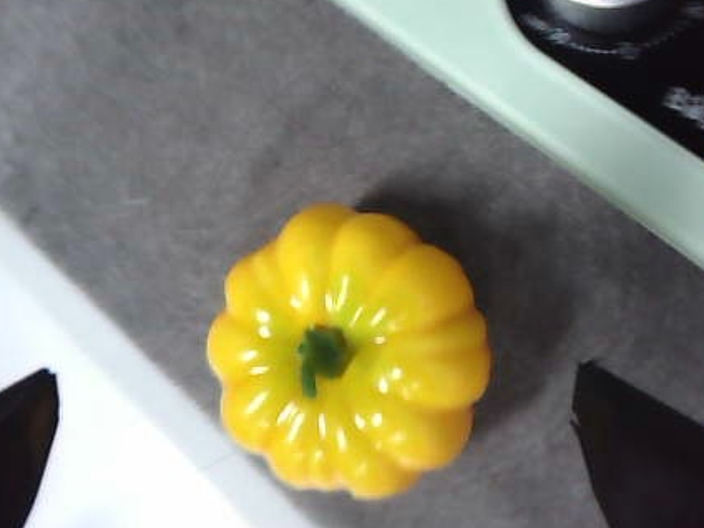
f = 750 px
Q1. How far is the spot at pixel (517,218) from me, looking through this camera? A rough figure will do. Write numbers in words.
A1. Twenty-four centimetres

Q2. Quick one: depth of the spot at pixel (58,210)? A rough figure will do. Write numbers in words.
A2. Twenty-nine centimetres

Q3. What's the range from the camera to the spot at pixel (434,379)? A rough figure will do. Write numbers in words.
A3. Nineteen centimetres

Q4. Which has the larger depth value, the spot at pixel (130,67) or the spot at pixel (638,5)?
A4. The spot at pixel (130,67)

